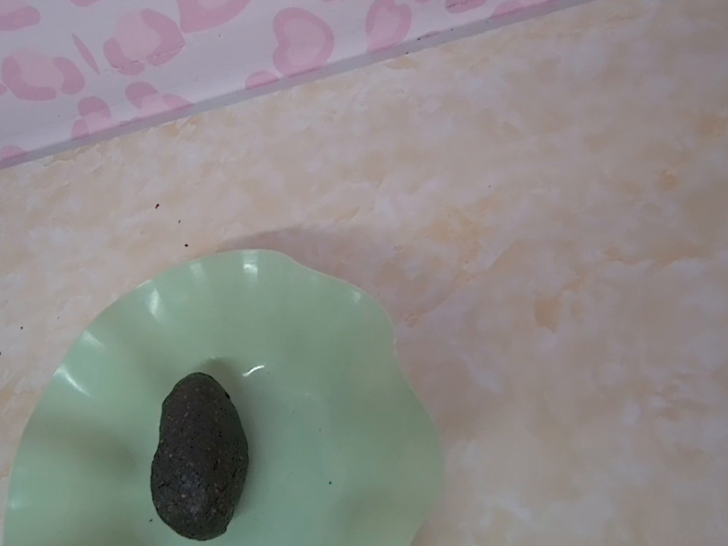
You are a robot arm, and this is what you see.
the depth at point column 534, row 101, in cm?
The depth is 39.0 cm.
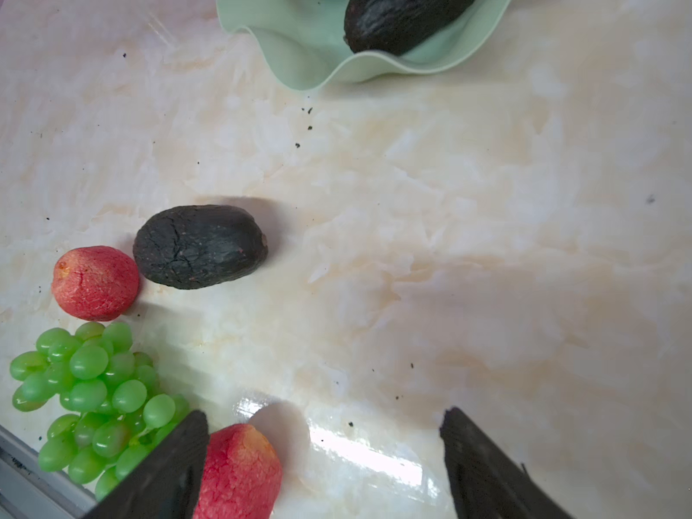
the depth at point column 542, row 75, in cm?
The depth is 18.2 cm.
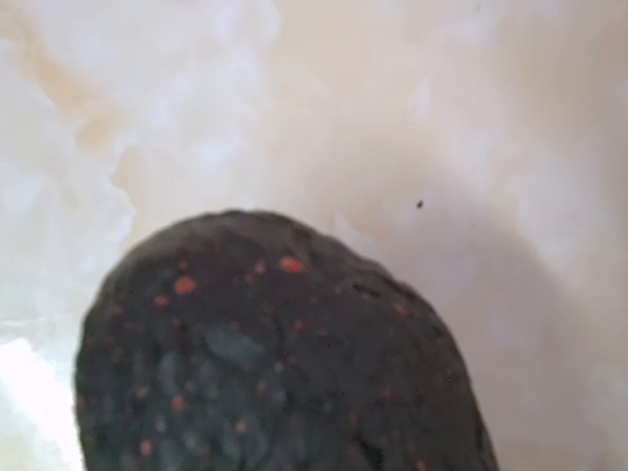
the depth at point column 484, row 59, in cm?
The depth is 13.8 cm.
